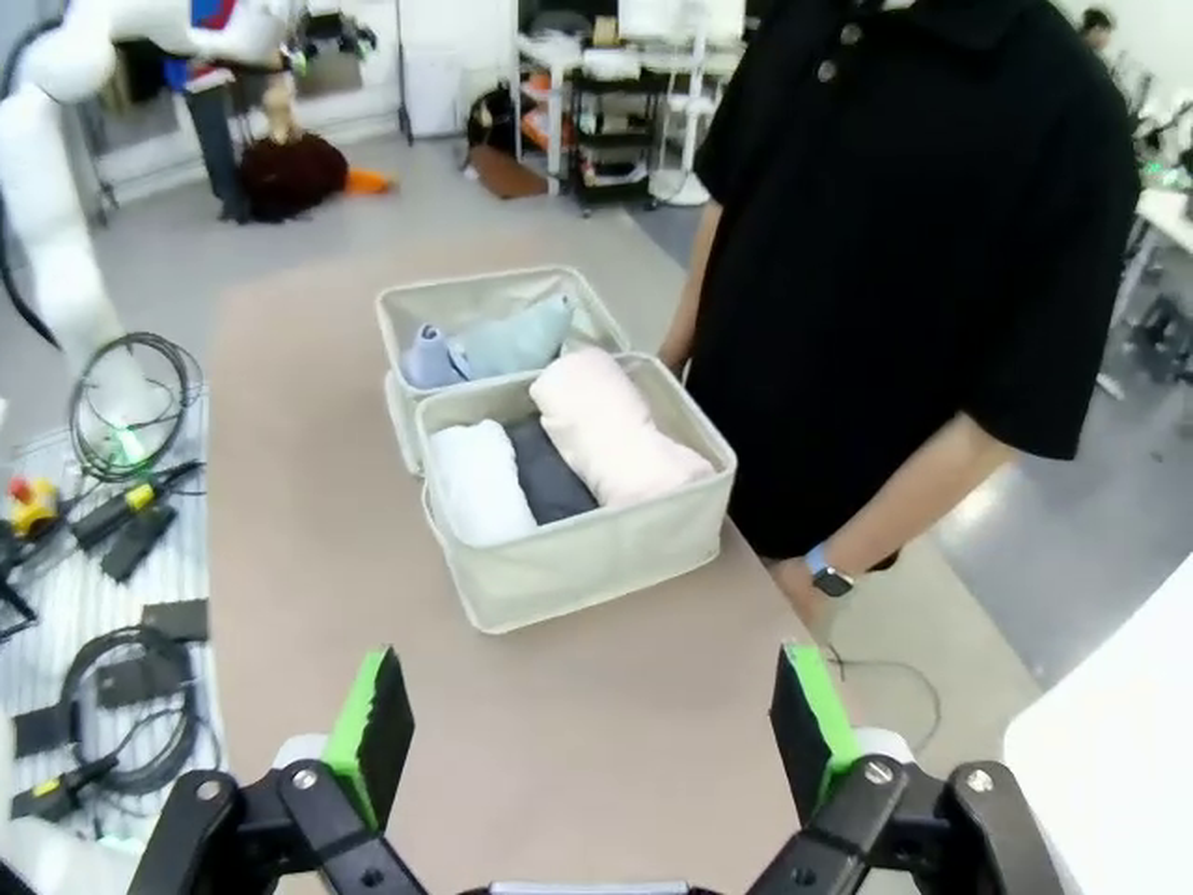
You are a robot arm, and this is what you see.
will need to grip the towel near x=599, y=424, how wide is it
0.099 m
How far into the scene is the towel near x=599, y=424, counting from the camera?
0.672 m
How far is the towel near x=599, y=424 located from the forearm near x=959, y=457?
0.356 m
